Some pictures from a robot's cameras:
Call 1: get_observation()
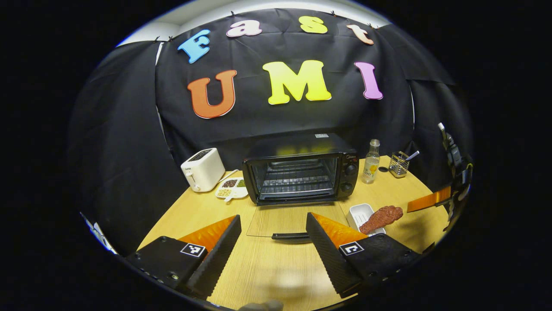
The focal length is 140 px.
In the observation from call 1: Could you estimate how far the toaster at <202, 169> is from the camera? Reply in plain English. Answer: The camera is 0.513 m from the toaster at <202, 169>.
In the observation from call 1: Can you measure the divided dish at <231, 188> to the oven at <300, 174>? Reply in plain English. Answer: I get 0.280 m.
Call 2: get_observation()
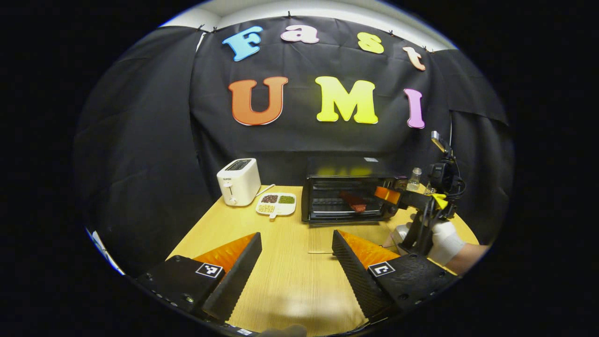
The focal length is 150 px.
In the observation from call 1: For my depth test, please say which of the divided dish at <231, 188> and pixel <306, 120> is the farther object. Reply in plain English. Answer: That would be pixel <306, 120>.
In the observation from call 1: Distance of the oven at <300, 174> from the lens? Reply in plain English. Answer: 0.508 m from the camera.
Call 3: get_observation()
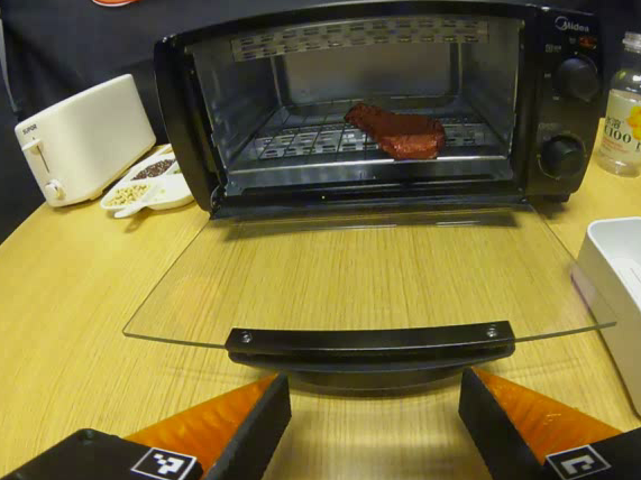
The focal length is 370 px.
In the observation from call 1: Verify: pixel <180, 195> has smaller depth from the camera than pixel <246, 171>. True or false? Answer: False
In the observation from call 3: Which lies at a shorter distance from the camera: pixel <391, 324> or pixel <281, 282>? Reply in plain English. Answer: Pixel <391, 324> sits closer.
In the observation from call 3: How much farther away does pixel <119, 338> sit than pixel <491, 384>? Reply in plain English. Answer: Roughly 0.105 m.
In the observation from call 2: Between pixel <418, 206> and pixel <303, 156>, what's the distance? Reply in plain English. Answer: Straight line: 0.579 m.
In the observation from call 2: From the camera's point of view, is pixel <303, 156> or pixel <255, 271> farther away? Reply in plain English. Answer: Pixel <303, 156> sits farther back.
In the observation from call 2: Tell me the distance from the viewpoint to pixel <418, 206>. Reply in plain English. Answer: Pixel <418, 206> sits about 0.219 m away.
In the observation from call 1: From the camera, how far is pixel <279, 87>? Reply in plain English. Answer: Maybe 0.607 m.
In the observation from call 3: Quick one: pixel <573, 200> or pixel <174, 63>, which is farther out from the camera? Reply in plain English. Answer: I'd go with pixel <573, 200>.
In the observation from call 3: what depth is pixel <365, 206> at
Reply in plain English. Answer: 0.271 m or so.
